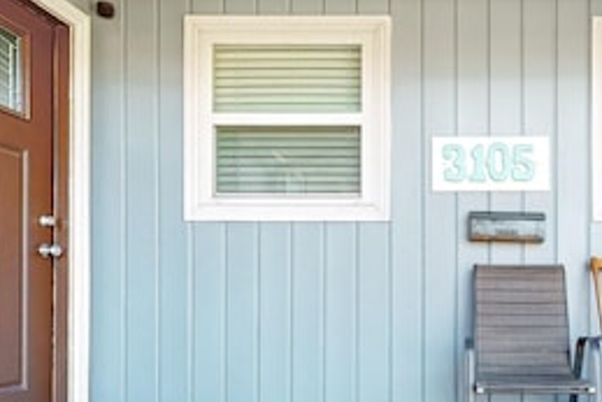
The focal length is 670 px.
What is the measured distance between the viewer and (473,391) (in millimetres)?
2347

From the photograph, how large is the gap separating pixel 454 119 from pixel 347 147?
0.55 m

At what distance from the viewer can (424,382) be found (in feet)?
10.4

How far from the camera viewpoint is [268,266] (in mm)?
3421

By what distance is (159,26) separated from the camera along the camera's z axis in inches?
146

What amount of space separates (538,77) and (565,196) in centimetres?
60

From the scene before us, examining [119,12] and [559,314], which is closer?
[559,314]

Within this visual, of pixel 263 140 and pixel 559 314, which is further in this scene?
pixel 263 140

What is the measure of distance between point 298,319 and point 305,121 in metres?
0.97

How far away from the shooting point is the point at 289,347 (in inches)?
132

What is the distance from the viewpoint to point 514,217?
313cm

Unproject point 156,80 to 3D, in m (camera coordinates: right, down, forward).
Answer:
(-0.66, -0.57, 3.68)

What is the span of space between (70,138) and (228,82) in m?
0.78

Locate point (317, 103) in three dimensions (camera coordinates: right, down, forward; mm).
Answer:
(110, -472, 3499)

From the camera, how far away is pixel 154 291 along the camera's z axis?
354 cm

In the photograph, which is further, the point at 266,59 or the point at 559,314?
the point at 266,59

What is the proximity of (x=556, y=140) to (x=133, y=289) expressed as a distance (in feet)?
7.22

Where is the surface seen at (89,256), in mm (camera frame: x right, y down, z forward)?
(-980, 294, 3596)

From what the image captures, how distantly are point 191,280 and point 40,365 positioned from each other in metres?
0.75

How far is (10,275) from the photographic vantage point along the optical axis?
126 inches

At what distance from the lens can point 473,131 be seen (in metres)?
3.27
